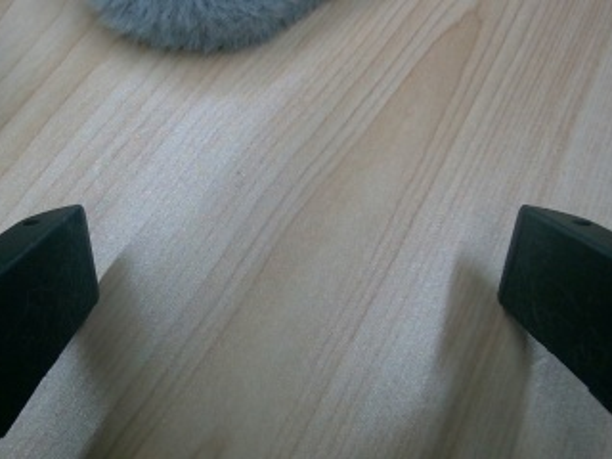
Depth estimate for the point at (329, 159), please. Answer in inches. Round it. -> 4 in.
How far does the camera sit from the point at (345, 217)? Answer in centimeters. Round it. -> 10 cm.
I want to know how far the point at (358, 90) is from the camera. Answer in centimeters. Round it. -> 12 cm.
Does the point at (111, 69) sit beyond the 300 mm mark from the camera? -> No.
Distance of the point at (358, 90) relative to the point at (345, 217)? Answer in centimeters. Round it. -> 4 cm.
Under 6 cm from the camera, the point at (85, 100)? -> No.
